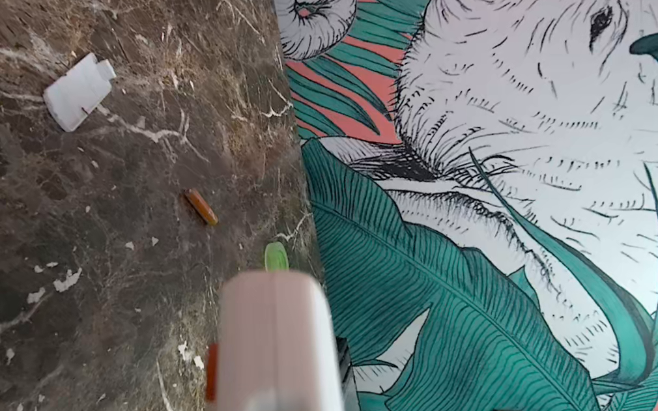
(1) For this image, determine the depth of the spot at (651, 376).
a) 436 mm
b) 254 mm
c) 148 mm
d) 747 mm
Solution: d
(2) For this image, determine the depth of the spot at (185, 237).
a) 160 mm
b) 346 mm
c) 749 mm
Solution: b
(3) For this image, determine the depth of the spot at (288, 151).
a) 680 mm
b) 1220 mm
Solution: a
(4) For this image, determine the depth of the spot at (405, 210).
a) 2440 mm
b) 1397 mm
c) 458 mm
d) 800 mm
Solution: d
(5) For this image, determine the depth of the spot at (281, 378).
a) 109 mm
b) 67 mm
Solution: b
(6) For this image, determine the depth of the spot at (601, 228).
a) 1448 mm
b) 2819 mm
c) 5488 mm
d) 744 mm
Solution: d
